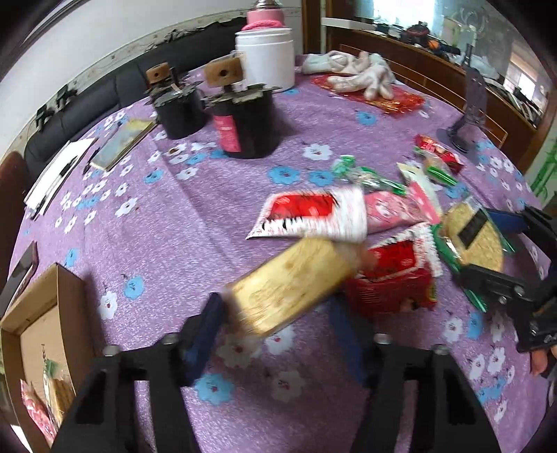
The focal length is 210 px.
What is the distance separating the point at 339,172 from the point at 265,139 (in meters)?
0.071

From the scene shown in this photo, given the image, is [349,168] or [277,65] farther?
[277,65]

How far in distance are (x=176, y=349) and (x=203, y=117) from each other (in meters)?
0.257

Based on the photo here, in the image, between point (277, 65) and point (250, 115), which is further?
point (277, 65)

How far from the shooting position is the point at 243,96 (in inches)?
5.66

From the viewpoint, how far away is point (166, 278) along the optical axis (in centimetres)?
13.4

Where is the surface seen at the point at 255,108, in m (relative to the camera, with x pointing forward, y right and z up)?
(0.149, -0.016, 0.106)

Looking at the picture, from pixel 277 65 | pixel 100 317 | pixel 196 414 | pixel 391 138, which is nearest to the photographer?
pixel 196 414

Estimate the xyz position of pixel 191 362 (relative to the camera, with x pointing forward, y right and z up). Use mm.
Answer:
(65, -31, -45)

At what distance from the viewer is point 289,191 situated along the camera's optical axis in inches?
6.44

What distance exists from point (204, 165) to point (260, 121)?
0.065m

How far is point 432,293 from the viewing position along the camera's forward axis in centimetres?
9.9

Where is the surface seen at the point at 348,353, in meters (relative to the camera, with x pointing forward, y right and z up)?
(0.075, 0.030, -0.046)

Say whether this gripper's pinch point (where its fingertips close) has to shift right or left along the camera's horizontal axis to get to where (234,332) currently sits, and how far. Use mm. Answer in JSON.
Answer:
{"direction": "left", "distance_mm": 24}

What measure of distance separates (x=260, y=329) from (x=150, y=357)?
2.17 inches

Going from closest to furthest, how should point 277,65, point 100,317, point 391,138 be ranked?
point 100,317 → point 391,138 → point 277,65

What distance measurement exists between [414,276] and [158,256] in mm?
170

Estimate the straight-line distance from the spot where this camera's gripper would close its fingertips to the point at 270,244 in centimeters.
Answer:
3.4

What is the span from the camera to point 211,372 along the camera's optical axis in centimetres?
10.4

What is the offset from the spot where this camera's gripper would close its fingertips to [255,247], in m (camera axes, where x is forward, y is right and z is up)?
(0.012, -0.013, 0.030)

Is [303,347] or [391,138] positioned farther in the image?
[391,138]

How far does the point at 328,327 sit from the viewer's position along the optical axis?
11.5cm

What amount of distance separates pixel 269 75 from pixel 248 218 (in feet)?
0.790

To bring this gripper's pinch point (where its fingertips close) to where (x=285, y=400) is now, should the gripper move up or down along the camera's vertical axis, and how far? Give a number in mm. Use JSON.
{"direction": "down", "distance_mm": 54}

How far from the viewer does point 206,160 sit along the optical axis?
18.7 centimetres

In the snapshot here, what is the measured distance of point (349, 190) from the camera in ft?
0.453

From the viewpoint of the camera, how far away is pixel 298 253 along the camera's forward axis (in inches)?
4.47
